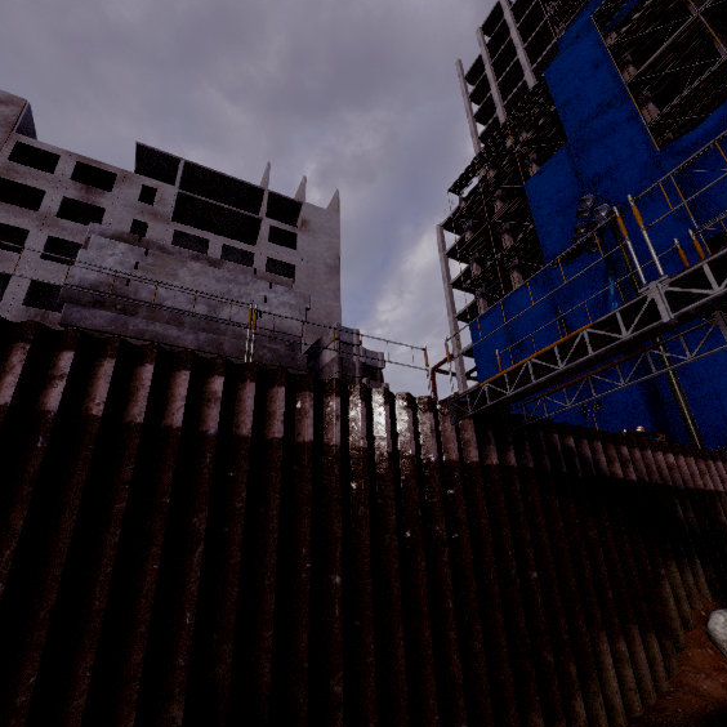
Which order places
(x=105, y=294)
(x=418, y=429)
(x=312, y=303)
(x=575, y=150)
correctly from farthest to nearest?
(x=312, y=303), (x=575, y=150), (x=418, y=429), (x=105, y=294)

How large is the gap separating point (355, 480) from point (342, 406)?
1288mm

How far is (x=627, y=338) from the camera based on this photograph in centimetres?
544

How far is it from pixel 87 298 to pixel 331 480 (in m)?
4.96

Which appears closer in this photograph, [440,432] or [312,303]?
[440,432]

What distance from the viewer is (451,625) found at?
20.9 ft

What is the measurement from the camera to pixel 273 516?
582 centimetres

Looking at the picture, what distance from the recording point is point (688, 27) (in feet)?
80.6

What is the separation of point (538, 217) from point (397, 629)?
31538 mm

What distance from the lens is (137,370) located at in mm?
5905

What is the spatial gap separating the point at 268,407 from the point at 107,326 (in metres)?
2.88

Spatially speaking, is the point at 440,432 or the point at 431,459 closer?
the point at 431,459

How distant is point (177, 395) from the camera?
5.95 meters

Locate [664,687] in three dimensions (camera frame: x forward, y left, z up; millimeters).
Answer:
(7891, -5808, -6286)

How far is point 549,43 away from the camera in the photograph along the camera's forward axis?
152 ft

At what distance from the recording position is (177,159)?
38813 mm

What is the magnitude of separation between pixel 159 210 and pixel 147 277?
109 feet

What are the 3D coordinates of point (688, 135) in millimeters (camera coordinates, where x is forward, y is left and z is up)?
(22600, -16807, 11708)

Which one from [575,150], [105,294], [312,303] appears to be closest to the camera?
[105,294]

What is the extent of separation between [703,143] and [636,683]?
25305 millimetres

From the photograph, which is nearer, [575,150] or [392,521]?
[392,521]

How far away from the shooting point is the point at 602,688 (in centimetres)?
735

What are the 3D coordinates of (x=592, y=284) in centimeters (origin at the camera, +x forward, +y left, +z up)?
(2563, -1373, 470)
